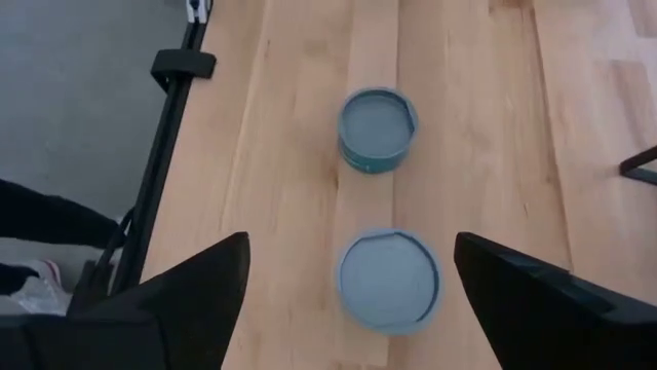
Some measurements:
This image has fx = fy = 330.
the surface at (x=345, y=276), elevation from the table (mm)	51
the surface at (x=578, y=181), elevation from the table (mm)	0
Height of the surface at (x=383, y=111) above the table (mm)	28
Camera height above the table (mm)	266
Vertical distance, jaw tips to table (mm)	156
